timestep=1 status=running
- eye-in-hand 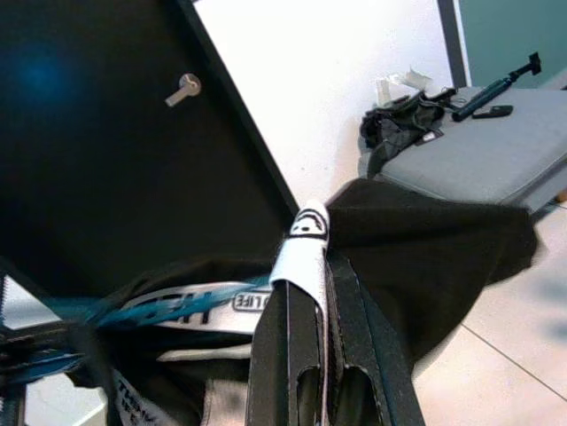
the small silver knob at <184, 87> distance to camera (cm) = 106.8
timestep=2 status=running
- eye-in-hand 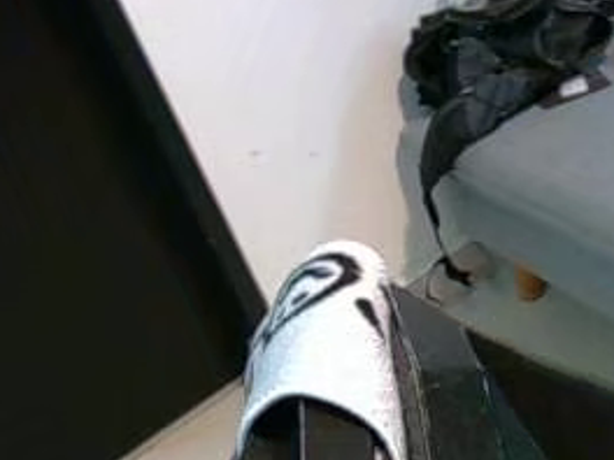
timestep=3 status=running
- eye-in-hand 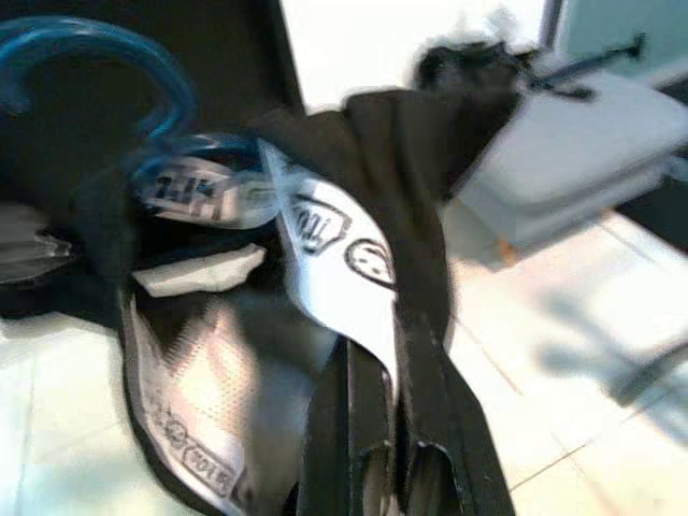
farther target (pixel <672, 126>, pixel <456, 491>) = pixel <672, 126>
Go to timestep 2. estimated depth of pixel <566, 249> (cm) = 109.5
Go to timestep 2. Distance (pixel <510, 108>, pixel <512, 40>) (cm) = 8.6
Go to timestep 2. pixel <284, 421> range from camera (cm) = 8.3
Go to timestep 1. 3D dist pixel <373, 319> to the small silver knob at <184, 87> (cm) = 110.6
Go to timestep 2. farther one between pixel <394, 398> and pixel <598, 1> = pixel <598, 1>
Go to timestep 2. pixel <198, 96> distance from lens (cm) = 115.1
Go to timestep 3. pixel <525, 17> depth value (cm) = 121.7
